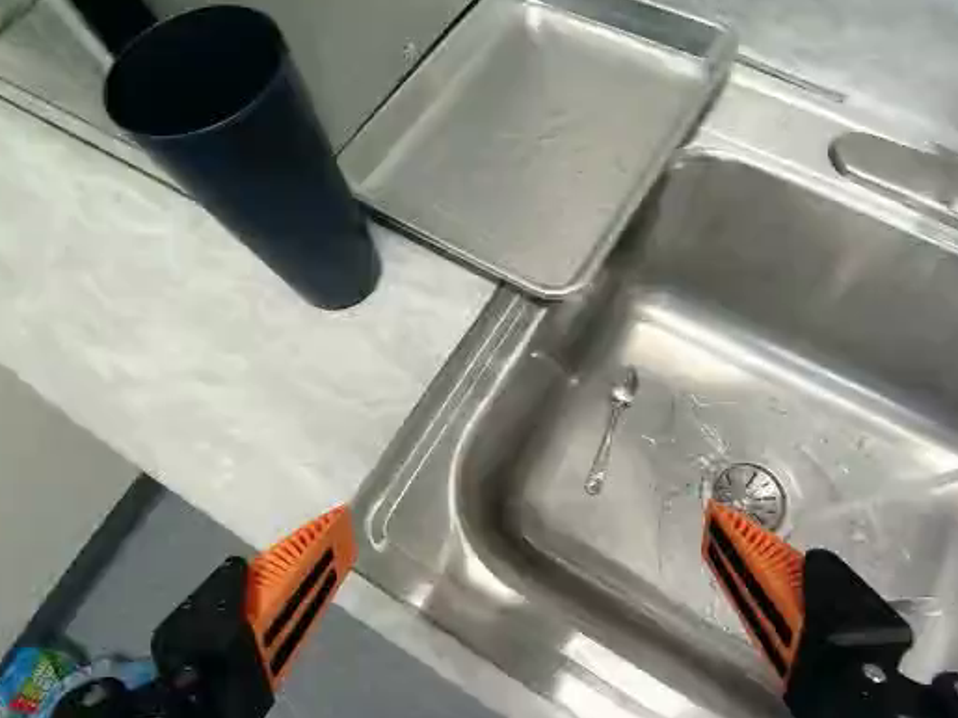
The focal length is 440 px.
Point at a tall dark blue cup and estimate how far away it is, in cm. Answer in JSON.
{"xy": [261, 159], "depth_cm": 20.7}
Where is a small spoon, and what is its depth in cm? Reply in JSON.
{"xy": [612, 432], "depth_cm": 51.1}
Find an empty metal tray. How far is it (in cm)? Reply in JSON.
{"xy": [519, 136], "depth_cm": 38.1}
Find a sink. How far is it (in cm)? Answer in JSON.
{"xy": [806, 319], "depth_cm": 45.8}
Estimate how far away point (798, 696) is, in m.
0.12
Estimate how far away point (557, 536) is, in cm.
48.9
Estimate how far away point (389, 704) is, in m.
0.95
